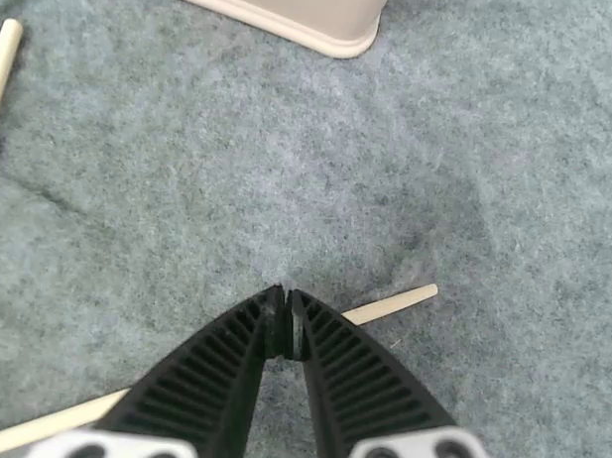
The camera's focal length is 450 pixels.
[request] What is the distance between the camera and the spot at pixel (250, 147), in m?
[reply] ~0.164 metres
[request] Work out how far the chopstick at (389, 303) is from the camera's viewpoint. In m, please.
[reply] ~0.162 metres
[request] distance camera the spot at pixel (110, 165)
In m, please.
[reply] ~0.151 metres
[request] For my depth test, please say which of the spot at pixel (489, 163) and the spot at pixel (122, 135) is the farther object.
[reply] the spot at pixel (489, 163)
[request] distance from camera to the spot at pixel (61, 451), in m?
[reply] ~0.071 metres
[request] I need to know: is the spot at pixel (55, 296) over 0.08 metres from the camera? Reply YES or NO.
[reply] YES
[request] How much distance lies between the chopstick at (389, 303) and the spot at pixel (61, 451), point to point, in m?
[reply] ~0.114 metres
